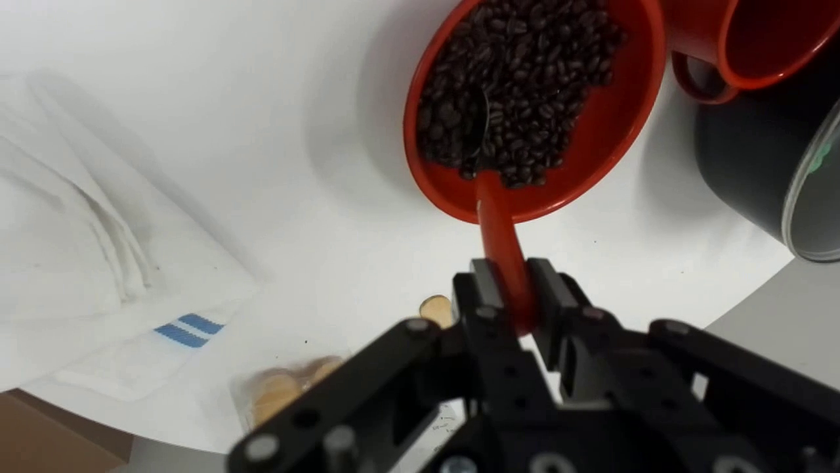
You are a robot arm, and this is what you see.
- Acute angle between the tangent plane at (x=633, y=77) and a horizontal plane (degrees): 75
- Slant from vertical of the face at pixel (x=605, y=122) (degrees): 26
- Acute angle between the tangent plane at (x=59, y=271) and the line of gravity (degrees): 86
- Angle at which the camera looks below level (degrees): 48
